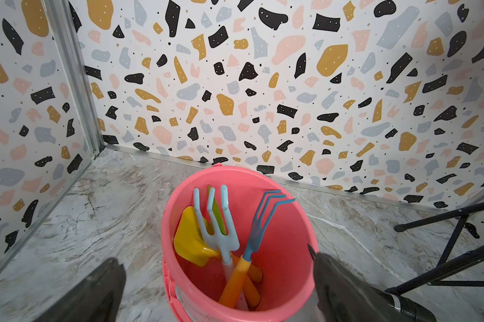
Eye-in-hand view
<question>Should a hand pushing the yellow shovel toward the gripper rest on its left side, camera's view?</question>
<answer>Yes.</answer>
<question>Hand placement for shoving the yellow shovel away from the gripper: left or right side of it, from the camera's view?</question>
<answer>Right.</answer>
